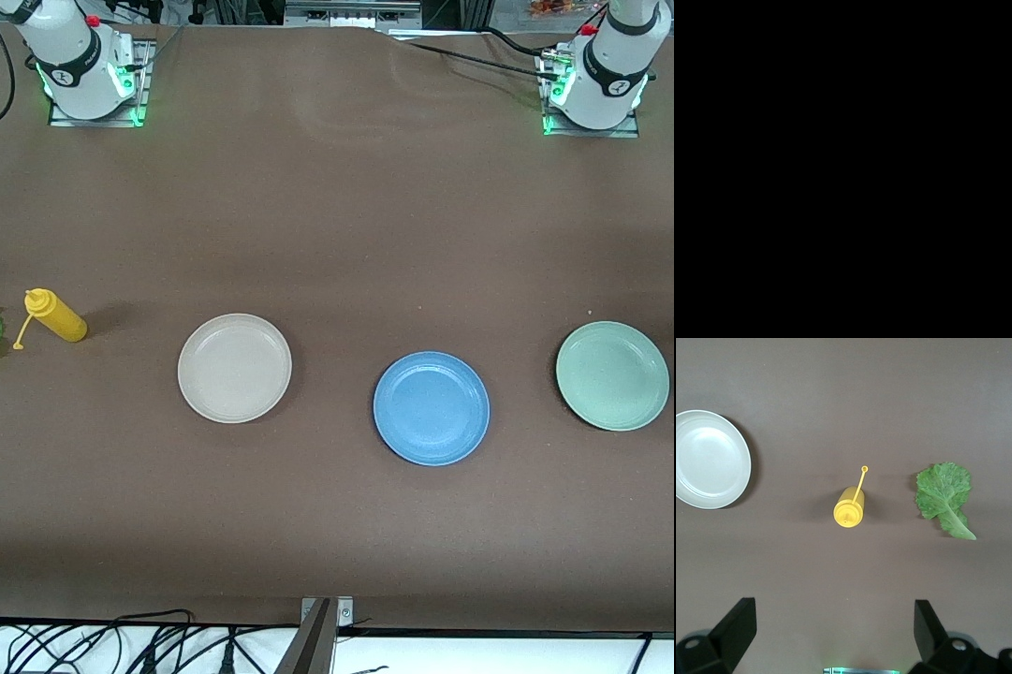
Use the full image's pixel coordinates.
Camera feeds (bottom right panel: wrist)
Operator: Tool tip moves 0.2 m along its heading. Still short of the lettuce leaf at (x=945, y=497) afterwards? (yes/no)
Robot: yes
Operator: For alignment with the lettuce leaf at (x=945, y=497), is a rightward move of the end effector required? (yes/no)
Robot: yes
